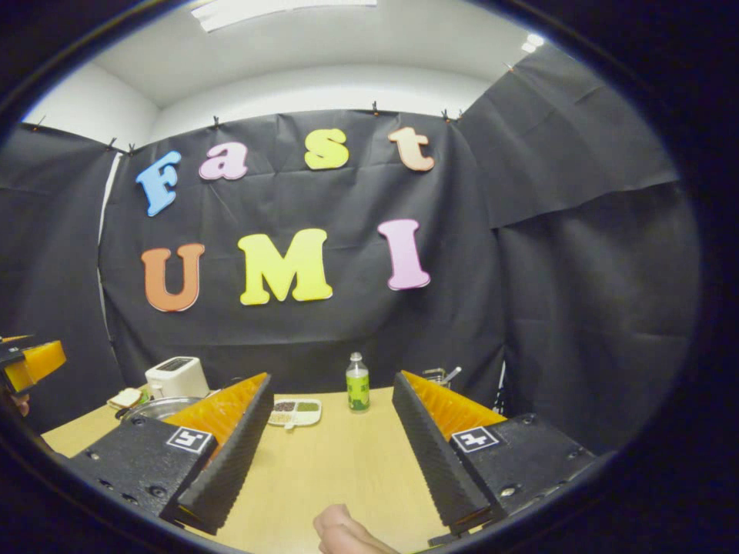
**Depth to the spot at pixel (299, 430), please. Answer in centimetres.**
52.7 cm

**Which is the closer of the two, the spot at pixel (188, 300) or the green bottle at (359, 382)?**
the green bottle at (359, 382)

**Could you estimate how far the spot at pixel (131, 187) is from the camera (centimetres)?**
69.5 cm

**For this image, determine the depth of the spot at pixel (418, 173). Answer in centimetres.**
101.4 cm

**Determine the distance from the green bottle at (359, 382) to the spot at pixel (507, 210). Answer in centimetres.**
92.1 cm

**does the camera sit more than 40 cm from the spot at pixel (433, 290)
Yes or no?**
yes

